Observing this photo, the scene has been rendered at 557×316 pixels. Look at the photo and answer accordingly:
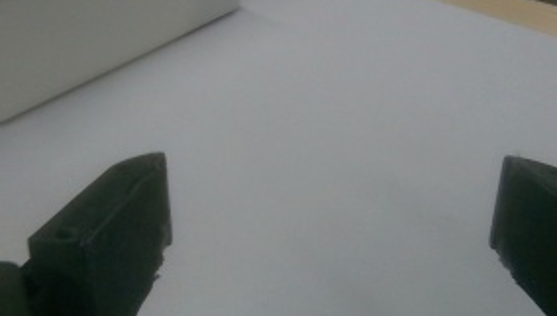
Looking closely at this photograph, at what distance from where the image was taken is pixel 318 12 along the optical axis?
41.7cm

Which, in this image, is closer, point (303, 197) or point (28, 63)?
point (303, 197)

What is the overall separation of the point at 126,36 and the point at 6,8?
0.297 feet

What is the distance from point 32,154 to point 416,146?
275 mm

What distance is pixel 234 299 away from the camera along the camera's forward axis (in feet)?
0.727

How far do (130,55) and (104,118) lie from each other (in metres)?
0.075

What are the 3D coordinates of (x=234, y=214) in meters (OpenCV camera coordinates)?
(-0.026, 0.034, 0.259)

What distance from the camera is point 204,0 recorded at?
401 millimetres

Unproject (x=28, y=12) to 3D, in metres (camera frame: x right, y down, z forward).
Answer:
(-0.183, -0.106, 0.313)

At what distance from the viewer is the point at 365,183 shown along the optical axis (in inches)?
10.36

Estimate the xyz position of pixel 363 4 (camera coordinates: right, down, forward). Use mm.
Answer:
(86, -154, 421)

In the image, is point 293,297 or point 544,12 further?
point 544,12

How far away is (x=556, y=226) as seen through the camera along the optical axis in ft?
0.255

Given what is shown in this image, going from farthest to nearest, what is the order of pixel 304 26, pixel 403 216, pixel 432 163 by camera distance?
pixel 304 26 > pixel 432 163 > pixel 403 216

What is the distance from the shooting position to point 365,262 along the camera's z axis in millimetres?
227

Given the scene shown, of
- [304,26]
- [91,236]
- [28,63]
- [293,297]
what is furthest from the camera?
[304,26]

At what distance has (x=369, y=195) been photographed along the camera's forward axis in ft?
0.842

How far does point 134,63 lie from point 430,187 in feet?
0.911

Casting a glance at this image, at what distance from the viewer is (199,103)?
0.338m

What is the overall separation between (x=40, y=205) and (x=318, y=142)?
0.615ft

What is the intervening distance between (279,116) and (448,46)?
0.531 feet

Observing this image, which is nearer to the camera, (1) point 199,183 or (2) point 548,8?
(1) point 199,183

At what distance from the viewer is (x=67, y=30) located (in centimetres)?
33.7
